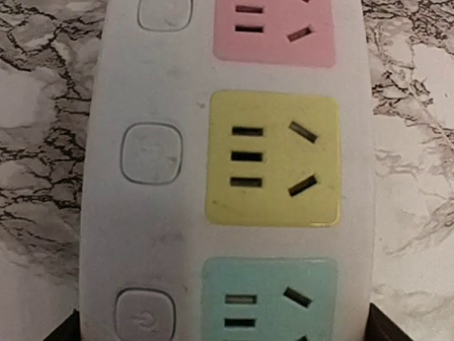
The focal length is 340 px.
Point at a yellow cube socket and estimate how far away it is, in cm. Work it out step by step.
Pixel: (274, 155)
Endpoints: (207, 157), (340, 161)
Size in the image = sqrt((340 - 207)**2 + (161 - 157)**2) = 133 px
Physical size ~ 3.3 cm
Depth = focal length * physical size / size in the image = 340 * 3.3 / 133 = 8.4 cm
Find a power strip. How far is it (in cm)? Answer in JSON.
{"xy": [228, 217], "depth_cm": 8.0}
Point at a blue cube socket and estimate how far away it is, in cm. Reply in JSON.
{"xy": [267, 308], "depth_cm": 7.5}
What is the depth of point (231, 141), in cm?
8.3
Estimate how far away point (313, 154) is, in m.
0.08
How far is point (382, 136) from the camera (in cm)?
12.9
